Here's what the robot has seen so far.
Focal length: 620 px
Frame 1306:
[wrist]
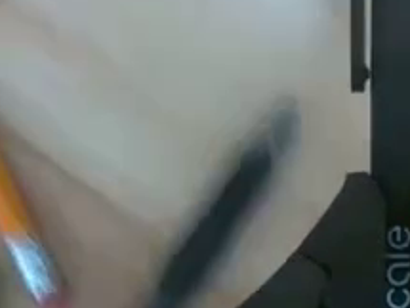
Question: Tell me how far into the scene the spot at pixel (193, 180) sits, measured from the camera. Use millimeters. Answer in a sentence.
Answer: The distance from the camera to the spot at pixel (193, 180) comes out to 164 millimeters.

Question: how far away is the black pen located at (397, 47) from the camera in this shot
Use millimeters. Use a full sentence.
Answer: Looking through the camera, the black pen located at (397, 47) is about 95 millimeters away.

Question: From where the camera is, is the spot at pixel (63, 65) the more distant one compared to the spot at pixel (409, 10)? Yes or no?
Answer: Yes.

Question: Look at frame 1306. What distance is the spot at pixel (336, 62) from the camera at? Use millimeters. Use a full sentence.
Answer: Along the camera's viewing axis, the spot at pixel (336, 62) is 158 millimeters out.

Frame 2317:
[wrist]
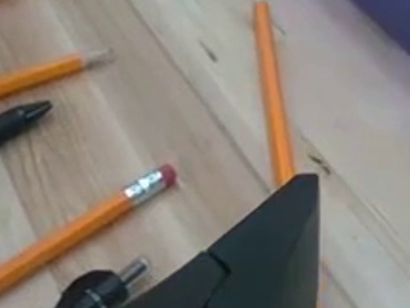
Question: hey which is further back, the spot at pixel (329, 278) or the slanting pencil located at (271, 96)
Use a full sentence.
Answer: From the camera's viewpoint, the farther of the spot at pixel (329, 278) and the slanting pencil located at (271, 96) is the slanting pencil located at (271, 96).

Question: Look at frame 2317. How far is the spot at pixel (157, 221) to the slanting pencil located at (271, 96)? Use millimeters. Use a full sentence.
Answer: A straight line from the spot at pixel (157, 221) to the slanting pencil located at (271, 96) would be 70 millimeters long.

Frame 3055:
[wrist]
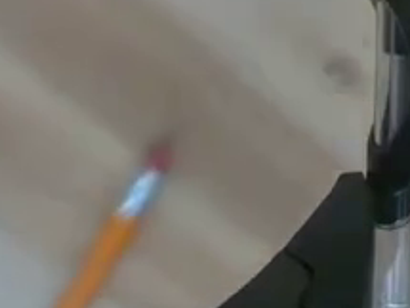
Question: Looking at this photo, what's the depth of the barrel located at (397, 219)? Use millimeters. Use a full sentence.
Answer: The distance from the camera to the barrel located at (397, 219) is 97 millimeters.

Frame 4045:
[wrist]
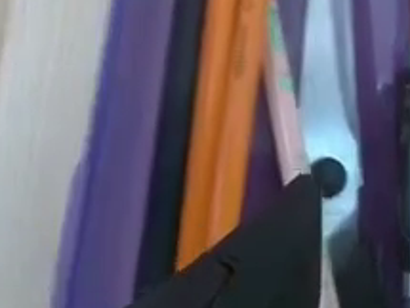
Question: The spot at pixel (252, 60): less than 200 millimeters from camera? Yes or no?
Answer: Yes.

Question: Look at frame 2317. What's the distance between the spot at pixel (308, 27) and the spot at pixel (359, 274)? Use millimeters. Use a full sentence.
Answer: The spot at pixel (308, 27) and the spot at pixel (359, 274) are 129 millimeters apart.

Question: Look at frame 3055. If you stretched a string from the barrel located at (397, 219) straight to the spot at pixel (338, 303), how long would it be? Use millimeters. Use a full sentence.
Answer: The straight-line distance between the barrel located at (397, 219) and the spot at pixel (338, 303) is 38 millimeters.

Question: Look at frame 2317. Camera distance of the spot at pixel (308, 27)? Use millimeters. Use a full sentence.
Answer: The spot at pixel (308, 27) is at a depth of 290 millimeters.

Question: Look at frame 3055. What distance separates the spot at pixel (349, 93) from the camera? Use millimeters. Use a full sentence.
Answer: The distance between the lens and the spot at pixel (349, 93) is 175 millimeters.

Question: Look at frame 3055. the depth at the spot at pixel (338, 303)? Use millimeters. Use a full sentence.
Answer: From the lens, the spot at pixel (338, 303) is about 63 millimeters away.

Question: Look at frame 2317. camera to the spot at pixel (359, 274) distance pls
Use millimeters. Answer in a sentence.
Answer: The distance from the camera to the spot at pixel (359, 274) comes out to 211 millimeters.

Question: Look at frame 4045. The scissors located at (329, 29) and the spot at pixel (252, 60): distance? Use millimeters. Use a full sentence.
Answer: distance from the scissors located at (329, 29) to the spot at pixel (252, 60) is roughly 26 millimeters

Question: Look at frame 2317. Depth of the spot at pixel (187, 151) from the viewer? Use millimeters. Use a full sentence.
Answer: The camera is separated from the spot at pixel (187, 151) by 247 millimeters.

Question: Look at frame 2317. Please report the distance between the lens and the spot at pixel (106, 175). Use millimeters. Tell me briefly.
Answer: The depth of the spot at pixel (106, 175) is 242 millimeters.

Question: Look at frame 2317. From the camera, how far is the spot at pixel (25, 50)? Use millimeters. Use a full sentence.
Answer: The camera sees the spot at pixel (25, 50) at a depth of 285 millimeters.

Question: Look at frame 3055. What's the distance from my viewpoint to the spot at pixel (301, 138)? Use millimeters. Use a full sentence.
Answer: Judging by eye, the spot at pixel (301, 138) is 181 millimeters from the camera.

